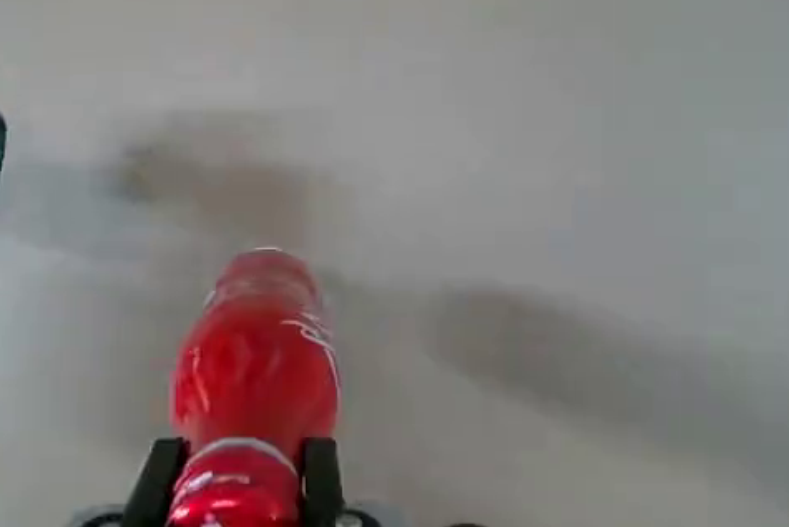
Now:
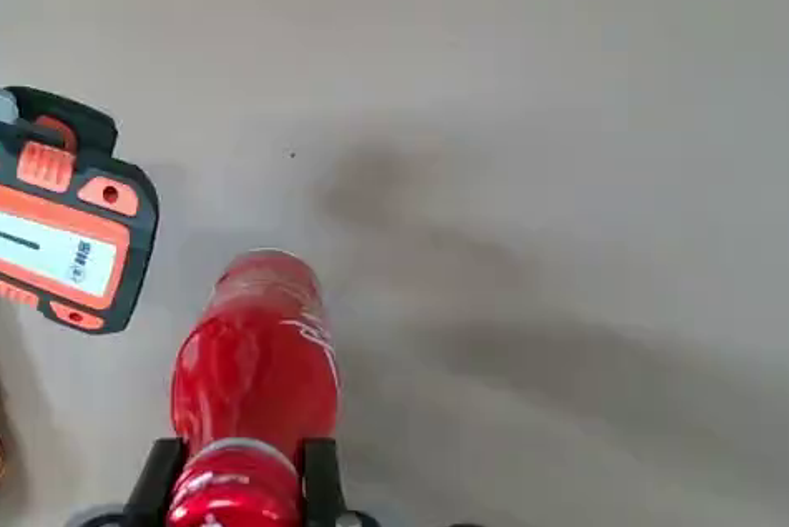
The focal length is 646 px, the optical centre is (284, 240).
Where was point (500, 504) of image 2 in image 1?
hidden
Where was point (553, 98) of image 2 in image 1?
[365, 121]
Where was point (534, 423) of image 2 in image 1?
[338, 407]
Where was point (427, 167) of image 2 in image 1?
[260, 175]
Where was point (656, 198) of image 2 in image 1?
[440, 216]
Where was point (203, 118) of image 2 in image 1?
[64, 113]
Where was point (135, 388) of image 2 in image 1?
out of view
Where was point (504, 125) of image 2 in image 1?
[324, 142]
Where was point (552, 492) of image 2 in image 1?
[350, 466]
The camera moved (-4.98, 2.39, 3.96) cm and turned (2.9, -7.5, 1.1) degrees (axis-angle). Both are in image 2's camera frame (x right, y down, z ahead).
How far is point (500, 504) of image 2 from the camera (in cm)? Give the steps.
In image 1: hidden, so can't triangulate
Depth ≈ 36.7 cm
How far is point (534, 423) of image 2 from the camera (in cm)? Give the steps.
In image 1: (338, 407)
Lens distortion: small
Without the rotation = (338, 407) rotated by (-2.9, 7.5, -1.1) degrees = (430, 444)
Shift in x = 430 - 534 = -104 px
Pixels from centre = 430 - 284 = 146 px
Depth = (focal length * move right - pixels from centre * move ahead) / shift = (646 * (-4.98) - 146 * 3.96) / (-104) = (-3217.08 - 578.16) / (-104) = -3795.24 / (-104) = 36.5 cm
